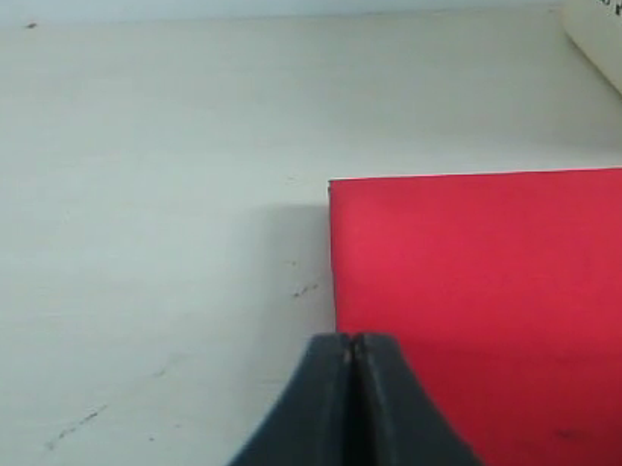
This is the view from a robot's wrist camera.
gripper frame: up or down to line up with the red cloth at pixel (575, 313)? In gripper coordinates, the vertical direction toward the red cloth at pixel (575, 313) is down.
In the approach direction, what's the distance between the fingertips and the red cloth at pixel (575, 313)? The axial distance from the jaws to the red cloth at pixel (575, 313) is 8.1 inches.
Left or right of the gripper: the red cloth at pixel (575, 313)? The red cloth at pixel (575, 313) is positioned to the gripper's right.
